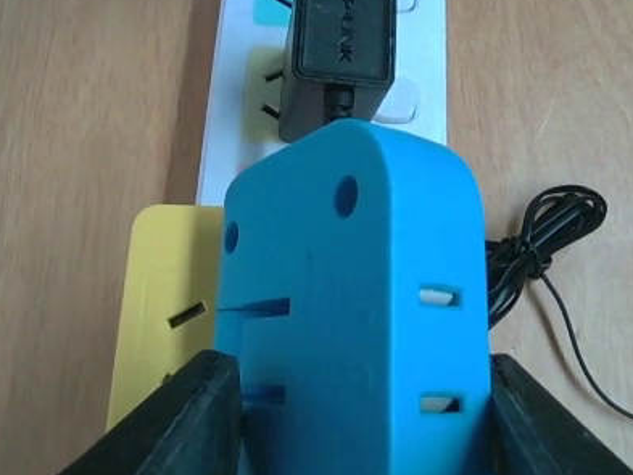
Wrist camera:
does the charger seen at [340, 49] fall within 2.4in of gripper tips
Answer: No
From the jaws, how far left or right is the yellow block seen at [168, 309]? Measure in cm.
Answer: 3.7cm left
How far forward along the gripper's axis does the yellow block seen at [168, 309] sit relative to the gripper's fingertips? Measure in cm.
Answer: 2.8cm
